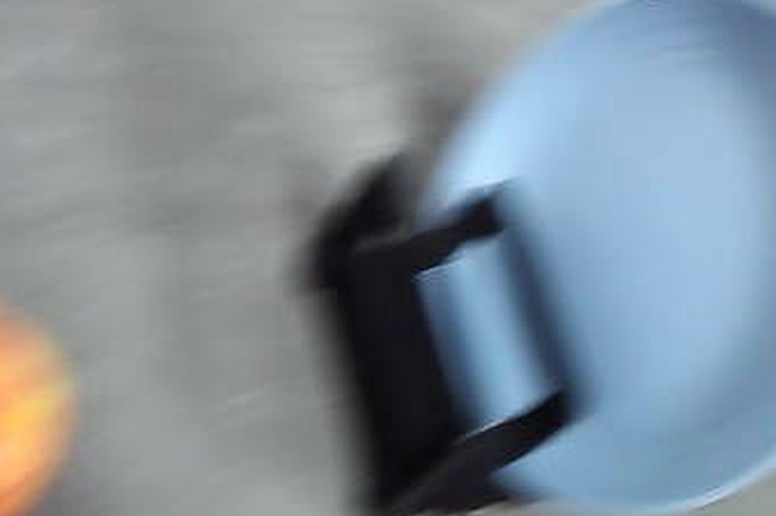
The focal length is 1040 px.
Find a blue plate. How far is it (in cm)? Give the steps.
Location: (683, 157)
Endpoints: (586, 13), (733, 488)
Span in the image = √((733 - 586)² + (488 - 13)²) = 497 px
Real span ≈ 19.8 cm
Depth = focal length × real span / span in the image = 1040 × 19.8 / 497 = 41.4 cm
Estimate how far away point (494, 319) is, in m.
0.439
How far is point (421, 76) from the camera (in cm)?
56.2
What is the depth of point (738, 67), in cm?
41.8
